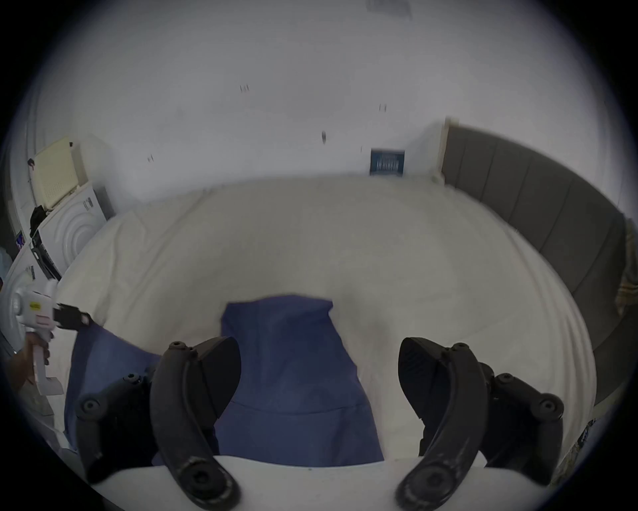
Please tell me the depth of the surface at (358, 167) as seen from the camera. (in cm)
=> Depth: 84.1 centimeters.
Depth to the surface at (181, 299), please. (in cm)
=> Approximately 29.3 centimeters.
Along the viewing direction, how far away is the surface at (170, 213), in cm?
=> Looks like 60.7 centimeters.
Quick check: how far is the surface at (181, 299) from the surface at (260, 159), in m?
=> It comes to 0.735 meters.
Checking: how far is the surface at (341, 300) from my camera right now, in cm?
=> It's about 28.5 centimeters away.
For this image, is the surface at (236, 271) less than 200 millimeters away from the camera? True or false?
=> false
